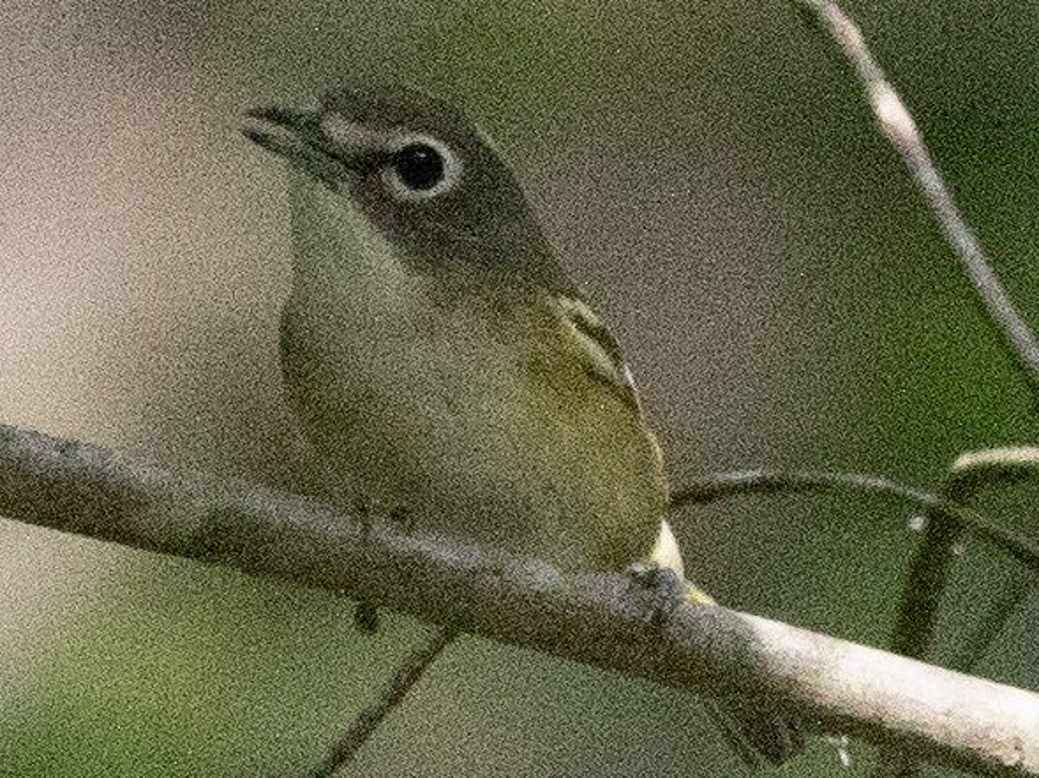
Q1. The small songbird width in centimeters?
A1. 4.0 centimeters.

